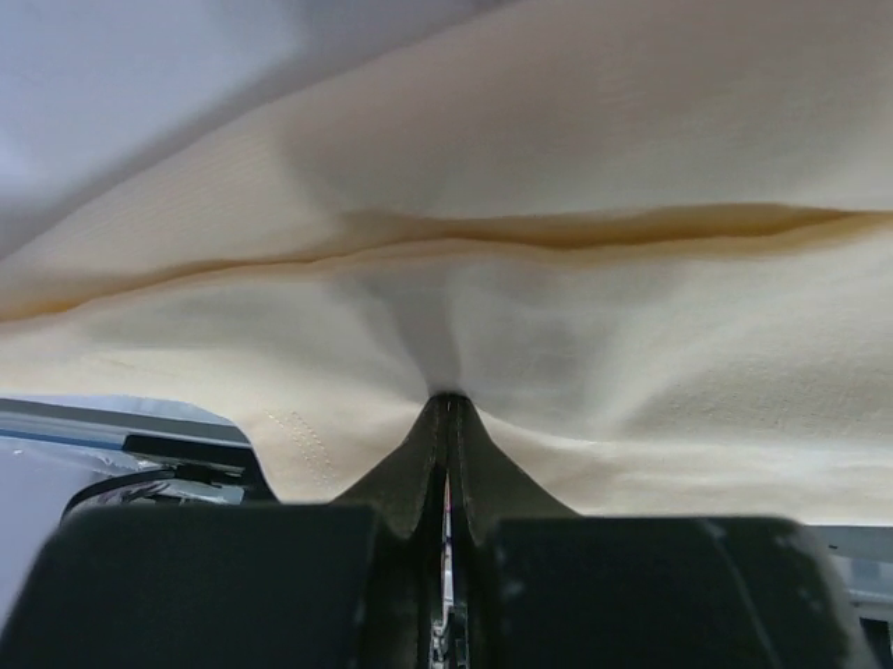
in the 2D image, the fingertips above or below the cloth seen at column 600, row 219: below
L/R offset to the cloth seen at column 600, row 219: right 0.028 m
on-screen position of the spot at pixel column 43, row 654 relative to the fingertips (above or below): below
